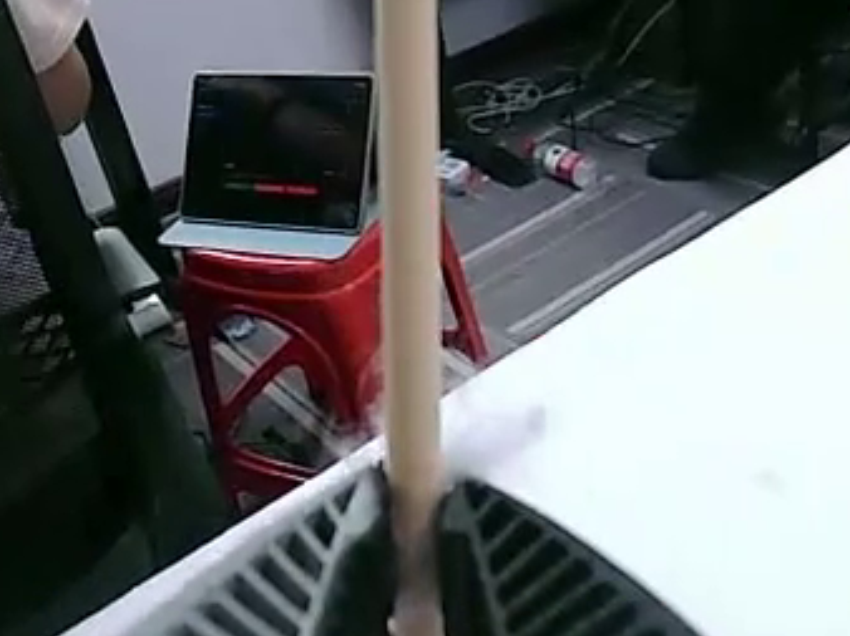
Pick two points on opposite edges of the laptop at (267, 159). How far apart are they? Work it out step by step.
Actual span ≈ 21.7 cm
Edges: (264, 253), (271, 72)
Apparent span = sqrt((271 - 264)^2 + (253 - 72)^2) = 181 px
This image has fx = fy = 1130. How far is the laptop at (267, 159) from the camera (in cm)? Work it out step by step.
Distance from the camera = focal length * actual span / apparent span = 1130 * 21.7 / 181 = 135.5 cm
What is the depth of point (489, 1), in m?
2.56
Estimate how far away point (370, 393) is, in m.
1.39
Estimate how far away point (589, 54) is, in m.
2.71
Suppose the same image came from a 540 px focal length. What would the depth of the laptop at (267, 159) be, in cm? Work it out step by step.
Distance from the camera = focal length * actual span / apparent span = 540 * 21.7 / 181 = 64.7 cm
